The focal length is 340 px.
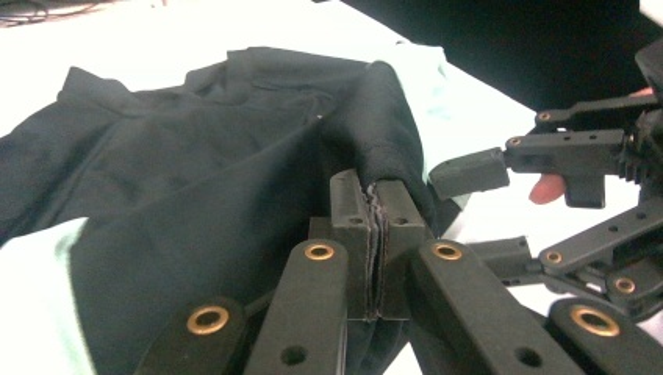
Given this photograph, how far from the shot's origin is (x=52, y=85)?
26.1cm

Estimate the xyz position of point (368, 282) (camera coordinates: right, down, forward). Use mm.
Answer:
(9, 24, 85)

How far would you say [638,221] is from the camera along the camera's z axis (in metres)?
0.12

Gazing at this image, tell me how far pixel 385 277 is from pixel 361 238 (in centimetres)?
1.2

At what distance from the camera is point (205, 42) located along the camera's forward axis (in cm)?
34.7

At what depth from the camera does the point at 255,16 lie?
41.3 centimetres

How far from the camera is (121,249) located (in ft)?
0.38

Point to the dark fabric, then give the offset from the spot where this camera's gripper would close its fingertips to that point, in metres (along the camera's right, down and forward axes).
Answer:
(376, 141), offset (0.006, -0.024, 0.012)

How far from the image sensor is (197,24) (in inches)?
16.01

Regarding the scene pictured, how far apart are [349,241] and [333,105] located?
0.23 m

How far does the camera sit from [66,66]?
280mm

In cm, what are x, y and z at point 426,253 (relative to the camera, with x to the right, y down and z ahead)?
(2.0, 1.4, 7.2)

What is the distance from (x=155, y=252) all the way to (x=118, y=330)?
0.03 m

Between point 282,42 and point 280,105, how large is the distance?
13.4cm

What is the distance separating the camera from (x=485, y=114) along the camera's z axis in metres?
0.36

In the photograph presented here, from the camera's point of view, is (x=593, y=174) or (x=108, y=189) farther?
(x=108, y=189)

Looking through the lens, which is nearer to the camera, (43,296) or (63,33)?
(43,296)
